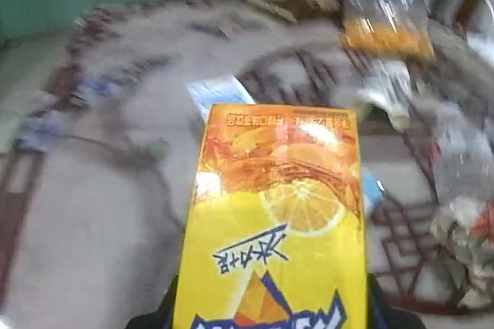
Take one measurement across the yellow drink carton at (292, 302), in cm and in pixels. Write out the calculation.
Real span ≈ 5.4 cm
Opposite edges: (175, 296), (367, 306)
Span in the image = √((367 - 175)² + (306 - 296)²) = 192 px
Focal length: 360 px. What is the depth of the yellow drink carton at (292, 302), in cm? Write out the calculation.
Depth = focal length · real span / span in the image = 360 · 5.4 / 192 = 10.1 cm
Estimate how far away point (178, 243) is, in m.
0.244
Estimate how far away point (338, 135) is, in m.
0.123
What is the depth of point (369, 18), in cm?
47.6
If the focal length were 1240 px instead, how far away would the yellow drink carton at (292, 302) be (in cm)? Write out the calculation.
Depth = focal length · real span / span in the image = 1240 · 5.4 / 192 = 34.9 cm
